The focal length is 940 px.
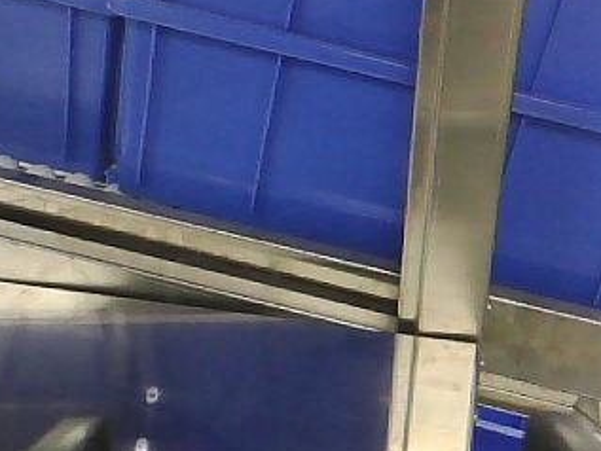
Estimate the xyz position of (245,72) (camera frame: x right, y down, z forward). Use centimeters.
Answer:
(-4.3, -12.0, 74.4)

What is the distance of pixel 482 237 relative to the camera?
25.82 inches

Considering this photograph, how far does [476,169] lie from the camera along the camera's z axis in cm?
63.6

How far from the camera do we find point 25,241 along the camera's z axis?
0.739 m

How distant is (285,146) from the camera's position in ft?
2.502

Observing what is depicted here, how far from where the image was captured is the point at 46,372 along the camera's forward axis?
0.632 metres

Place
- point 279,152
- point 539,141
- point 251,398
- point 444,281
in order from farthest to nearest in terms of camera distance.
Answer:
point 279,152, point 539,141, point 444,281, point 251,398

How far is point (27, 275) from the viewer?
74.6 centimetres

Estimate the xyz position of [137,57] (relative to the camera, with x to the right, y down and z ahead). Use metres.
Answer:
(-0.130, -0.135, 0.760)

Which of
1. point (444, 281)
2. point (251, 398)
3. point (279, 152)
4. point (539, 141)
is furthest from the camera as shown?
point (279, 152)

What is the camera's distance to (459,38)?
60.5 centimetres

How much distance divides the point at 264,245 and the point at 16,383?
0.223m

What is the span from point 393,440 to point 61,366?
9.09 inches

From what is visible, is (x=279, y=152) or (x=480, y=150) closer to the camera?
(x=480, y=150)

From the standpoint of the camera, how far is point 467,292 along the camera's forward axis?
67.6 centimetres

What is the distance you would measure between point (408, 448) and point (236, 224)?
0.271m

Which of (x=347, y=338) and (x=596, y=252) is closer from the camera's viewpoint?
(x=347, y=338)

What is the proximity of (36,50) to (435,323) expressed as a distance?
413 mm

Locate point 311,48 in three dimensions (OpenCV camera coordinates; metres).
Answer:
(0.009, -0.134, 0.711)

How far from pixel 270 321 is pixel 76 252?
163 millimetres

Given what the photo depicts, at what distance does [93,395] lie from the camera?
0.609 metres

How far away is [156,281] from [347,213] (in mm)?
166
